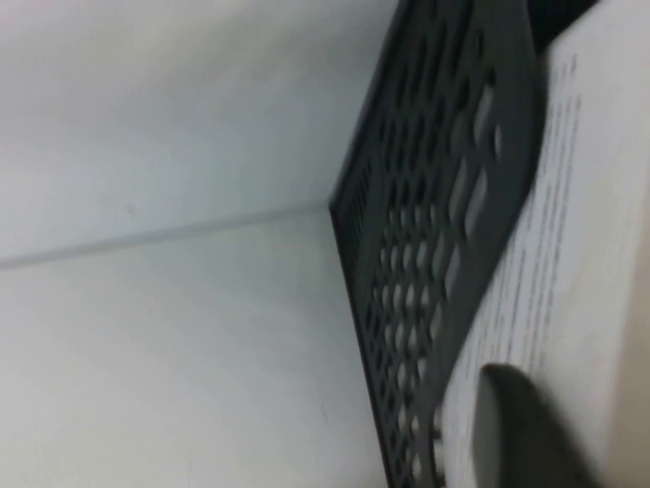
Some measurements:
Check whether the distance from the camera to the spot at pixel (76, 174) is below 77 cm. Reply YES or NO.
YES.
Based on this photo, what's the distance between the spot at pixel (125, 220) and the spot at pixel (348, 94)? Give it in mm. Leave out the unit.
160
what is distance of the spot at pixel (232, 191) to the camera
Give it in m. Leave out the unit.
0.377
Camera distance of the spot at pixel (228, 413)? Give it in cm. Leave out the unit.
38.6
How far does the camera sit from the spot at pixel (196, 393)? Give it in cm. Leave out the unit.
38.7
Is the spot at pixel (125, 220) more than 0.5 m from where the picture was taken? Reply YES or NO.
NO.
